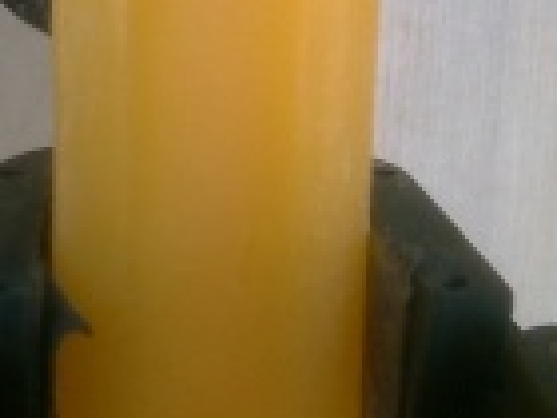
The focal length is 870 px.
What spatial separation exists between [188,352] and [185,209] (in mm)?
13

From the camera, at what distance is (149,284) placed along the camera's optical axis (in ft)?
0.25

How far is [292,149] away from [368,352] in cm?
2.2

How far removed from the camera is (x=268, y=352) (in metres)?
0.08

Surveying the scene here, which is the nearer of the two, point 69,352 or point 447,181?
point 69,352

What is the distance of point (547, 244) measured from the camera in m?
0.22

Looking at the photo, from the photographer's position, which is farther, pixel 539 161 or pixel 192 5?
pixel 539 161

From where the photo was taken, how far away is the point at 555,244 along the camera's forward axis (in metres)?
0.22

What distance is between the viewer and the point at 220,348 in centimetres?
7.7

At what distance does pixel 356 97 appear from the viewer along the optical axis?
7.7 cm

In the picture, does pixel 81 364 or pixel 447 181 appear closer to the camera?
pixel 81 364

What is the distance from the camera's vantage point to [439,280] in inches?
3.02

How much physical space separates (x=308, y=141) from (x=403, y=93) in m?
0.14

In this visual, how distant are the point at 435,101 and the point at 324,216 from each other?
137mm

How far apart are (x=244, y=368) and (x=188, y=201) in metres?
0.02

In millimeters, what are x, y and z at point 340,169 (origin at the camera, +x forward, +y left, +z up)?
(78, -5, 4)

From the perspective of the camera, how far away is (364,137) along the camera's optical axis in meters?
0.08

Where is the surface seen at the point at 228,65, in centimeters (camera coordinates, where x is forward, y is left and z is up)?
(6.8, 0.4, 1.1)

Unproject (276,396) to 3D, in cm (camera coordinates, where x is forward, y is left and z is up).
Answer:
(8.0, 0.1, -1.7)

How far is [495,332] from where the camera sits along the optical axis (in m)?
0.08

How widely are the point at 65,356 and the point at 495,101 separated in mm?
154
